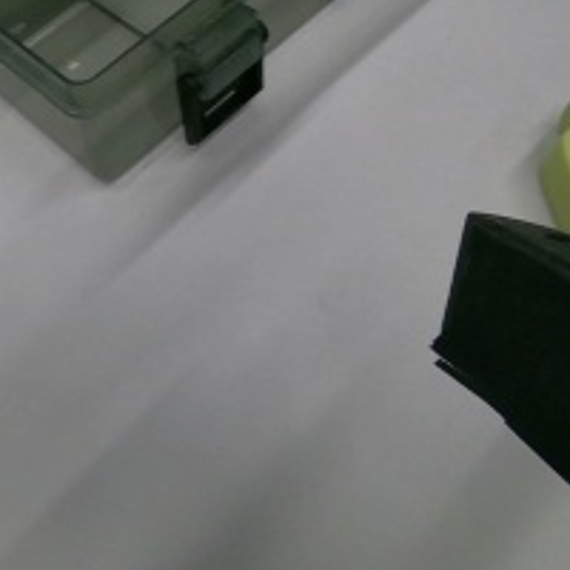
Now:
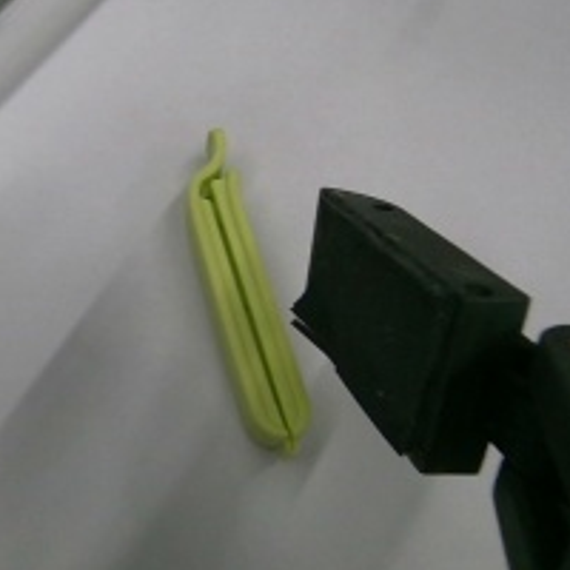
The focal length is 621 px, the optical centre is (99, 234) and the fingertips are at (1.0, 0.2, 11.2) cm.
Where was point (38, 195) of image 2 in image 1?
[394, 141]
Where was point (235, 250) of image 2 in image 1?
out of view
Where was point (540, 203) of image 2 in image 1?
out of view
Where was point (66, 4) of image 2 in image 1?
out of view
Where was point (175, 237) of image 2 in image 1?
[531, 187]
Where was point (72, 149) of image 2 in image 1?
[424, 107]
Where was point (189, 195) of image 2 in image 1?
[561, 147]
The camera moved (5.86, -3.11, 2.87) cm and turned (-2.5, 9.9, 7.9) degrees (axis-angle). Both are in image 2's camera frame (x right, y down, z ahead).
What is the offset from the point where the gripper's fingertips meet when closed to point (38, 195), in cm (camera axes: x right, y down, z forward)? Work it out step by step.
Match in image 1: (394, 141)
Lens distortion: small
With the camera's turn undone = (394, 141) rotated by (2.5, -9.9, -7.9) degrees = (257, 89)
Parallax in x = 257 - 38 = 219 px
Pixels from centre = 257 - 99 = 158 px
Depth = (focal length × move right - pixels from centre × move ahead) / parallax = (621 × 5.86 - 158 × 2.87) / 219 = (3639.06 - 453.46) / 219 = 3185.6 / 219 = 14.5 cm
Right of the camera = (x - centre x) × depth / focal length = (38 - 99) × 14.5 / 621 = -1.4 cm
Down from the camera = (y - centre y) × depth / focal length = (195 - 234) × 14.5 / 621 = -0.9 cm
Offset = (right, down, depth) - fingertips = (-1.4, -0.9, 14.5) - (1.0, 0.2, 11.2) = (-2.4, -1.1, 3.3) cm
Is that point where the fingertips would close? no
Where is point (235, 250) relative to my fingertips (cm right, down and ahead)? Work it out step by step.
Match in image 1: out of view, so can't triangulate
Estimated depth ≈ 12.1 cm
Right of the camera = (x - centre x) × depth / focal length = (235 - 99) × 12.1 / 621 = 2.6 cm
Down from the camera = (y - centre y) × depth / focal length = (250 - 234) × 12.1 / 621 = 0.3 cm
Offset = (right, down, depth) - fingertips = (2.6, 0.3, 12.1) - (1.0, 0.2, 11.2) = (1.6, 0.1, 0.9) cm
Is that point where the fingertips would close? maybe
